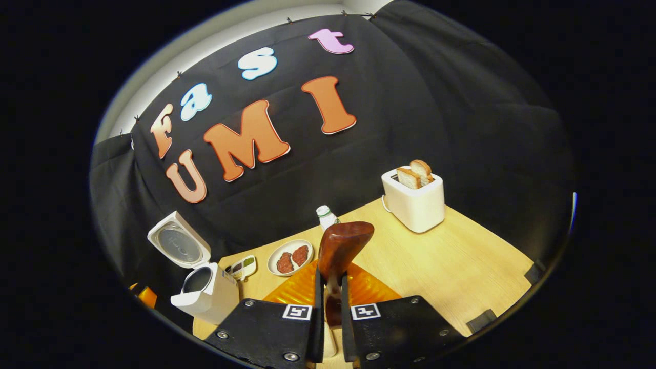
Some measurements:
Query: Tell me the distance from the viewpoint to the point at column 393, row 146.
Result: About 701 millimetres from the camera.
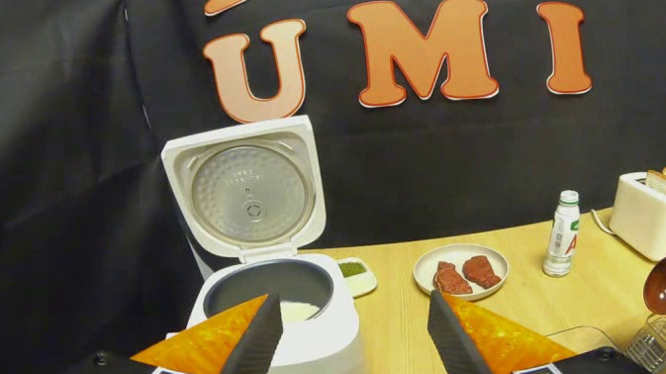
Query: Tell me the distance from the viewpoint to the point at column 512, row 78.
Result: About 639 millimetres from the camera.
